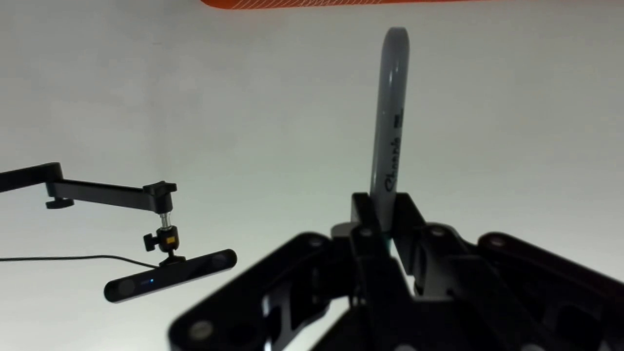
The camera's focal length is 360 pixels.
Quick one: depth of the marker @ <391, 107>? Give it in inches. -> roughly 5.8 inches
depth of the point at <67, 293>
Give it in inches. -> roughly 45.2 inches
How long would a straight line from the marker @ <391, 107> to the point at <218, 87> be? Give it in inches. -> roughly 36.0 inches
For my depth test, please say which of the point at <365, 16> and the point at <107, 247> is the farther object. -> the point at <107, 247>
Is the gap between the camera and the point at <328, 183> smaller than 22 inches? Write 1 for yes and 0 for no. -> 0
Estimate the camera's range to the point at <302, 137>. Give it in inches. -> roughly 40.7 inches
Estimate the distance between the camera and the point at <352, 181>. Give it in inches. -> roughly 42.5 inches
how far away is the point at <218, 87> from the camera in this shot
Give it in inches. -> roughly 38.8 inches
